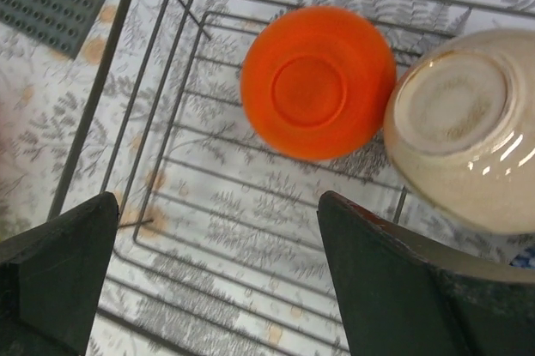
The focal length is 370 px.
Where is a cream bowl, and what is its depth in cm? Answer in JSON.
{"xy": [482, 117], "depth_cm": 17.6}
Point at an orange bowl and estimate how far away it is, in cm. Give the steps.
Pixel: (318, 75)
Edges: (291, 156), (341, 8)
Size in pixels = sqrt((341 - 291)^2 + (156 - 8)^2) = 156 px
Physical size ≈ 10.5 cm
Depth = focal length * physical size / size in pixels = 370 * 10.5 / 156 = 24.9 cm
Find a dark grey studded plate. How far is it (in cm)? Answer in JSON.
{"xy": [47, 3], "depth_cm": 37.5}
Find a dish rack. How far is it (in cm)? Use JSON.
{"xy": [221, 250], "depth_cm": 32.0}
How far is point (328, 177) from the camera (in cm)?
30.4
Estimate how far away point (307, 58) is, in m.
0.23
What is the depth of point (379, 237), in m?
0.10
